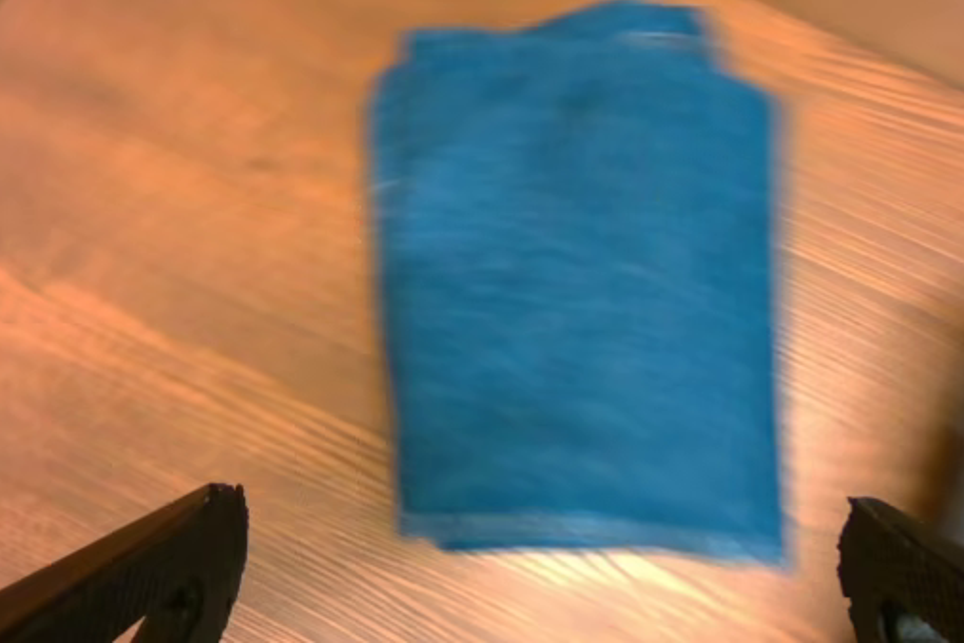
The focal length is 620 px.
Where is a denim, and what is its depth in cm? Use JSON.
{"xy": [573, 187], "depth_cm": 37.3}
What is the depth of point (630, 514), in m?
0.334
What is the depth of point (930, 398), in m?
0.404
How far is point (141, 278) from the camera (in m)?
0.391
